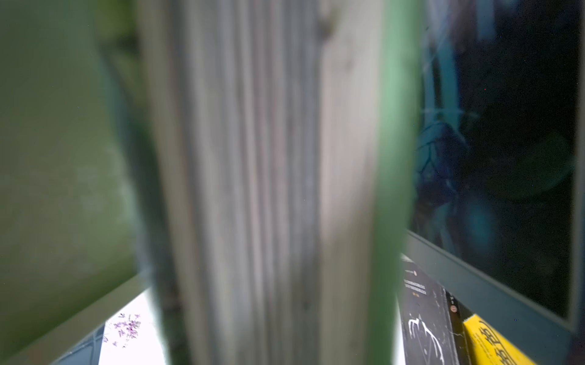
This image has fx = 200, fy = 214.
Operator: Which is nearer in depth, the spot at pixel x=412, y=318 or the spot at pixel x=340, y=297?
Robot: The spot at pixel x=340, y=297.
Operator: Estimate the true distance between the spot at pixel x=412, y=318 and the spot at pixel x=444, y=349.
Robot: About 2.6 inches.
Operator: Tell me which of the spot at pixel x=358, y=303 and the spot at pixel x=444, y=349 sits nearer to the lens.
Robot: The spot at pixel x=358, y=303.
Operator: Camera distance of the spot at pixel x=417, y=306?
Robot: About 11.3 inches.
Operator: distance the spot at pixel x=417, y=306 and the spot at pixel x=358, y=303
Robot: About 11.8 inches.
Operator: Checking: how far is the spot at pixel x=340, y=297 from the spot at pixel x=430, y=353?
Robot: About 12.3 inches.
Operator: What's the depth of the spot at pixel x=430, y=353 in this frame?
Robot: About 10.4 inches.
